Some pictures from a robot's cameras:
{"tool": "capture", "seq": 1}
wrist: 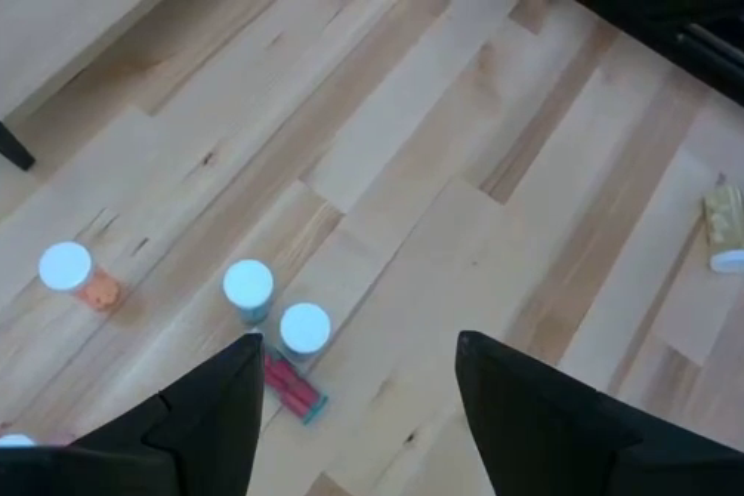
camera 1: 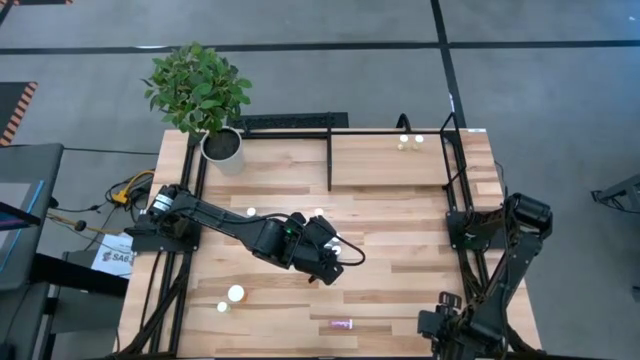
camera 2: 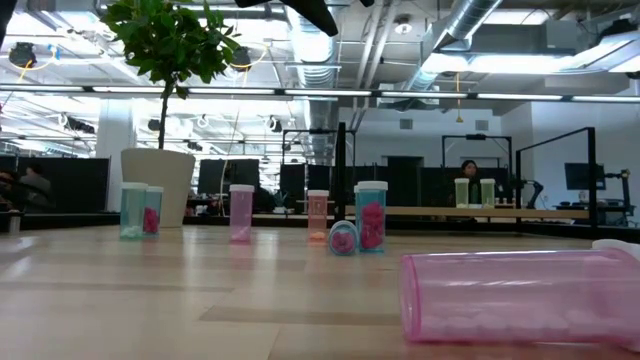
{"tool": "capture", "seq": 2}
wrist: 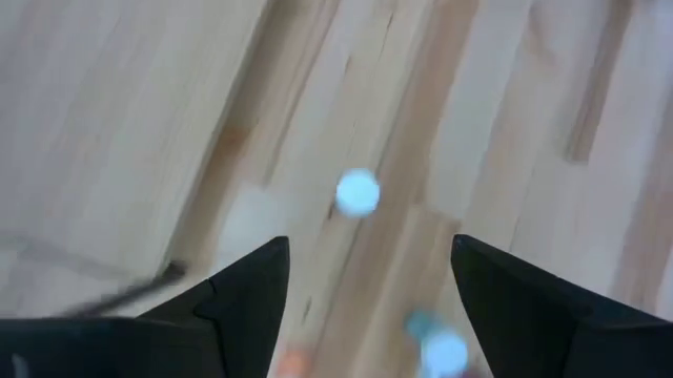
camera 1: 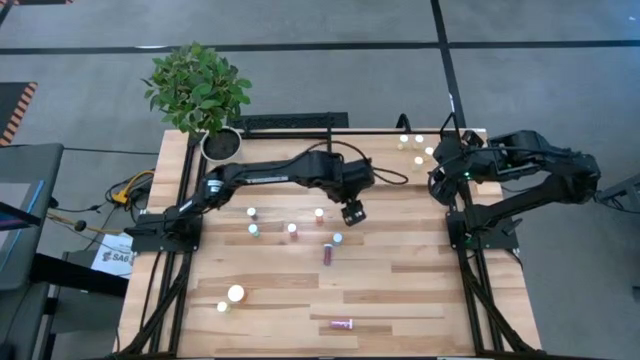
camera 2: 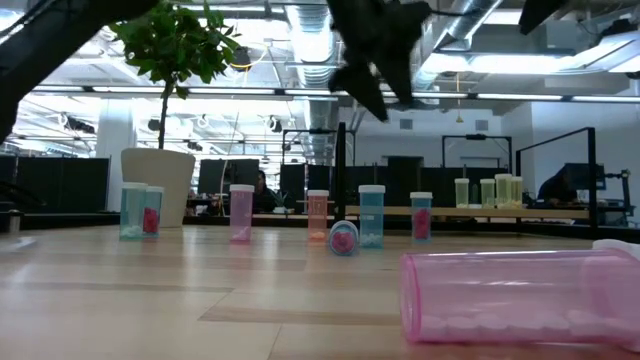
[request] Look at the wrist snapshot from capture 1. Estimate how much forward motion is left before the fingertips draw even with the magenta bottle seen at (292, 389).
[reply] 153mm
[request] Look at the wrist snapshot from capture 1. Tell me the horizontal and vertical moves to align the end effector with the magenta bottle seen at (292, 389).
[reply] Left: 26mm / down: 111mm
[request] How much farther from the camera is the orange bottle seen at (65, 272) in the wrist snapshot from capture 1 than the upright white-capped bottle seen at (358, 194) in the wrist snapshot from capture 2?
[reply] 45mm
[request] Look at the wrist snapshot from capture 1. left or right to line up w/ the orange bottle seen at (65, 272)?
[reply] Left
